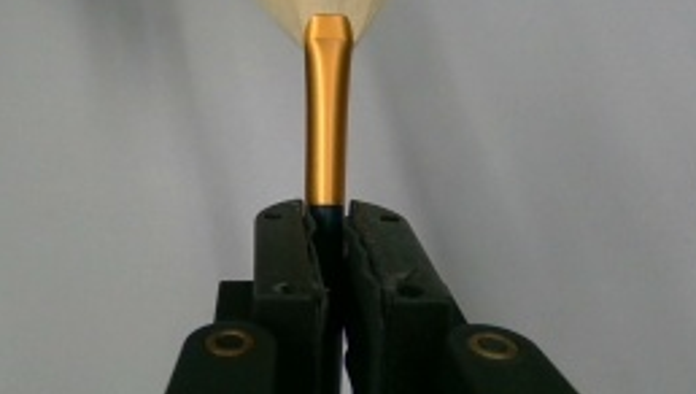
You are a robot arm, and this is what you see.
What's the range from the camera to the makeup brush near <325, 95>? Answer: 8.8 cm.
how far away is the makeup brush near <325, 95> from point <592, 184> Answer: 12.4 cm.
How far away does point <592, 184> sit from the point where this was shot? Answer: 18.6 cm.
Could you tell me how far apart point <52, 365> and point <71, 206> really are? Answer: 5.0 cm.
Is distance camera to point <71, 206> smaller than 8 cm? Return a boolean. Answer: False
